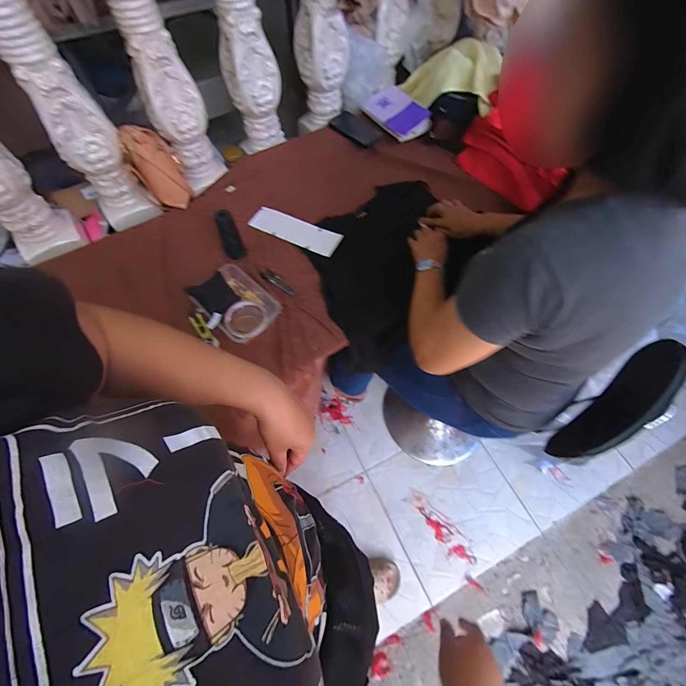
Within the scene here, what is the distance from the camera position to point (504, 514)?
1096 mm

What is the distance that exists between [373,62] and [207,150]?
1.591 ft

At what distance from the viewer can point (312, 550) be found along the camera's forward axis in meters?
0.317

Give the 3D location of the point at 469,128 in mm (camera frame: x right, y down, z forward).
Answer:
(334, -566, 860)

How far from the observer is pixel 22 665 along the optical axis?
124 millimetres

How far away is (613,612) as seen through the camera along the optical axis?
0.974m

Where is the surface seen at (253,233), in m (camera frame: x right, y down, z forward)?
(-0.215, -0.265, 0.787)

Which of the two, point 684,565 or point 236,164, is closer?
point 236,164

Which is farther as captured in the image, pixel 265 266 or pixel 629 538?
pixel 629 538

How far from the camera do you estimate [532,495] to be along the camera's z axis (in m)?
1.125

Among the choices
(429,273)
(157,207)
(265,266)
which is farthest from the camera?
(157,207)

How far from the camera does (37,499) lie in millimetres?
151

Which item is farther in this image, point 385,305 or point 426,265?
point 385,305

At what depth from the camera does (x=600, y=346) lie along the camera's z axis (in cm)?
44.5

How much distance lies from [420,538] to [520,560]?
0.323 m

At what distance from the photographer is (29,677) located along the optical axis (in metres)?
0.124

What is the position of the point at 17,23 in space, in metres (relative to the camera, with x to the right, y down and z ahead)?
(-0.513, -0.504, 0.514)

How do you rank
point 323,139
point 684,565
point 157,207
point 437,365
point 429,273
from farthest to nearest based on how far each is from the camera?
point 684,565, point 323,139, point 157,207, point 429,273, point 437,365

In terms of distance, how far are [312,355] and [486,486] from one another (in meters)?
0.861

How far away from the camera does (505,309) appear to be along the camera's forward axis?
16.88 inches

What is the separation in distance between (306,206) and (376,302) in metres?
0.331

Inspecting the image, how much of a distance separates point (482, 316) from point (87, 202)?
40.81 inches

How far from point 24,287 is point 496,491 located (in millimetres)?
1282
